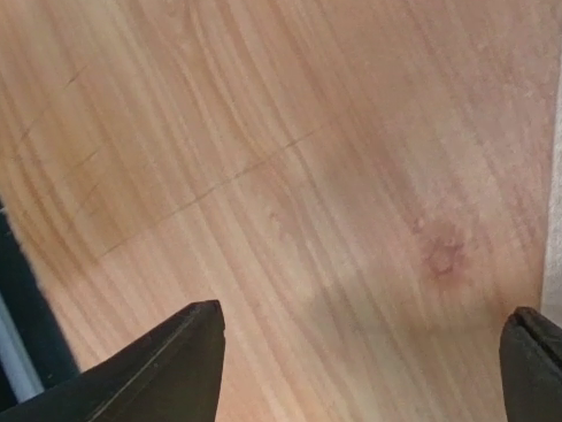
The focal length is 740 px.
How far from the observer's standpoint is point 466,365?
0.163 meters

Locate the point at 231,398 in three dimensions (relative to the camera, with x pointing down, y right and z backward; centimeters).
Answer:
(4.9, -1.3, -19.6)

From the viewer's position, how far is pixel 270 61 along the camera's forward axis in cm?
18.2

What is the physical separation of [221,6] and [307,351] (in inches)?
3.46

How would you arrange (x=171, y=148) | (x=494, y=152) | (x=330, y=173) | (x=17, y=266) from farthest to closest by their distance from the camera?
1. (x=17, y=266)
2. (x=171, y=148)
3. (x=330, y=173)
4. (x=494, y=152)

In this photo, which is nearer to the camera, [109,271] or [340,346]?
[340,346]

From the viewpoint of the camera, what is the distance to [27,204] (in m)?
0.227

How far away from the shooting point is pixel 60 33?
215 mm

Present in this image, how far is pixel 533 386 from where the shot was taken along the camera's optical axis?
0.370ft

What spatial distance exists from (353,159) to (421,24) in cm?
3.4

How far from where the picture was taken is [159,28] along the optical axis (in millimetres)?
198

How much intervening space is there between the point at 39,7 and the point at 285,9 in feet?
0.261

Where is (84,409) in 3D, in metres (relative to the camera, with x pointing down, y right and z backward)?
(0.025, -0.024, -0.095)

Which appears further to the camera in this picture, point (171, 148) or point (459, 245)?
point (171, 148)

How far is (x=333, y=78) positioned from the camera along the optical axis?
17.4 centimetres

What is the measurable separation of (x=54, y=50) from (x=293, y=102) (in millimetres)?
78

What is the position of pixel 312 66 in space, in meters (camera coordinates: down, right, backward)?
(-0.034, 0.008, -0.176)

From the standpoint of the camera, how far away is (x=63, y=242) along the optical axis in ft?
0.724

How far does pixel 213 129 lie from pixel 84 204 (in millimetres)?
49

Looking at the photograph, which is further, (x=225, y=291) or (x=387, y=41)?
(x=225, y=291)

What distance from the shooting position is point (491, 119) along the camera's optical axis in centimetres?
15.6

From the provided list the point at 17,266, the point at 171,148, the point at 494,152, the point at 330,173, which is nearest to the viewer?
the point at 494,152
